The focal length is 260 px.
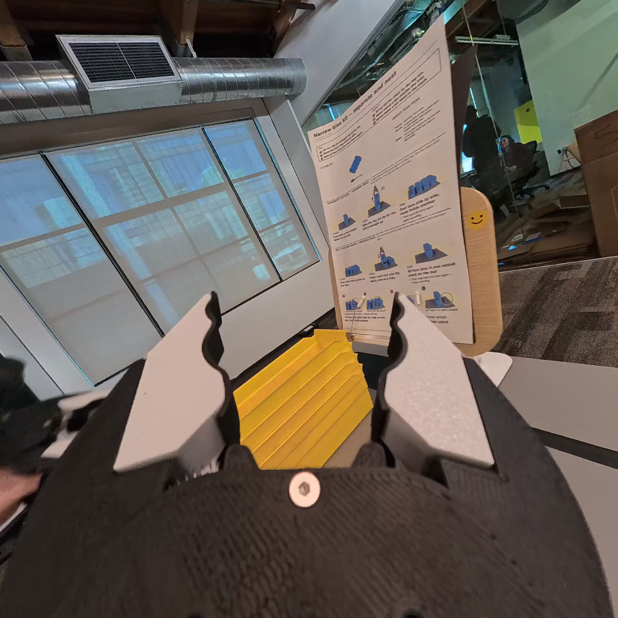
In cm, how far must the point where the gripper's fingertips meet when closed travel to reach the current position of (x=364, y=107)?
47.1

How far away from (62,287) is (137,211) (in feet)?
3.291

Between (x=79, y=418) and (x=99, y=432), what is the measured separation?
1.321ft

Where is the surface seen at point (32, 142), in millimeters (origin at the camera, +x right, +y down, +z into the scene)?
(-2392, -1439, 2245)

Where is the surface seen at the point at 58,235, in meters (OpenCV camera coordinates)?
(-2.301, -0.674, 2.378)

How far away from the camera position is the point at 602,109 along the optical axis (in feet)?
13.806

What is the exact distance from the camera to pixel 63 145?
2.380m

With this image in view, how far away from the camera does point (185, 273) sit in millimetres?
2925

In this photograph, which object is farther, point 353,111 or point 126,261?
point 126,261

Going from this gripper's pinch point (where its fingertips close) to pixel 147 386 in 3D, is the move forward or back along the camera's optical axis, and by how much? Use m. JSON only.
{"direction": "back", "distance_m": 0.077}

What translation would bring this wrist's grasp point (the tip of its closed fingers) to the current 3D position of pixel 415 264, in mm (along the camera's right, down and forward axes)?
(173, -58, 263)

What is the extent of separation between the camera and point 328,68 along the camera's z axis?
2674mm

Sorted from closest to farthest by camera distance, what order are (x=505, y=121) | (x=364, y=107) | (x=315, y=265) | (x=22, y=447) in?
(x=22, y=447) → (x=364, y=107) → (x=315, y=265) → (x=505, y=121)

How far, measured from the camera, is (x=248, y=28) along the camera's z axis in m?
2.872

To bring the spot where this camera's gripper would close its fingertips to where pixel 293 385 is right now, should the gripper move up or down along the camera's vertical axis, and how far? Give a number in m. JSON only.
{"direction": "down", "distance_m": 0.139}

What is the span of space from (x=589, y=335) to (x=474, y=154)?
13.769 ft

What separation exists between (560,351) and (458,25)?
5472 millimetres

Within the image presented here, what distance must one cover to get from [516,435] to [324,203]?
22.73 inches

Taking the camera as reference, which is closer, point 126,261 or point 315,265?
point 126,261

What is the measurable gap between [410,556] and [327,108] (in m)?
5.093

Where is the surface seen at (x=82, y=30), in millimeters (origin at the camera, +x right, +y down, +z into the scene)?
(-1882, -2318, 2155)

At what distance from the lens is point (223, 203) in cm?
317.9

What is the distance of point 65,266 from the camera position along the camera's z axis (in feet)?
7.863

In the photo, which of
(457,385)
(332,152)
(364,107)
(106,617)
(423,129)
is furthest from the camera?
(332,152)

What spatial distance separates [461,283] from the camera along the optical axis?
14.20 inches

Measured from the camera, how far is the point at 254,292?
333.1cm
